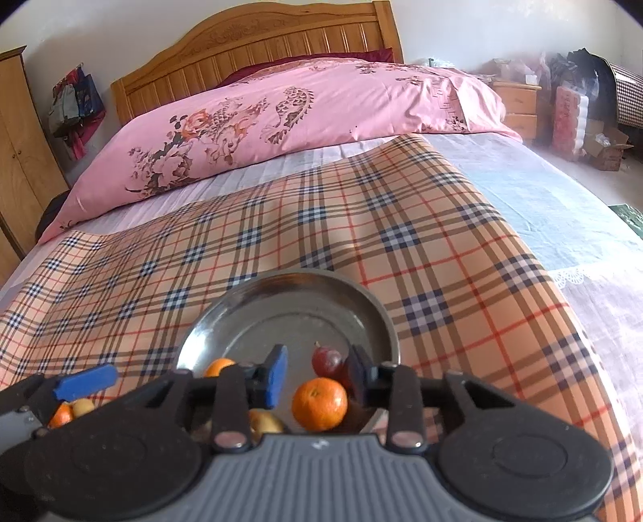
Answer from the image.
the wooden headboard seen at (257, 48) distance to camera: 141 cm.
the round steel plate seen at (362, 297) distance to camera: 28 cm.
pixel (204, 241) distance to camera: 46 cm.
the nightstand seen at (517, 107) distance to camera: 137 cm.
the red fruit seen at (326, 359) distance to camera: 24 cm.
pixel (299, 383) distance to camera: 26 cm.
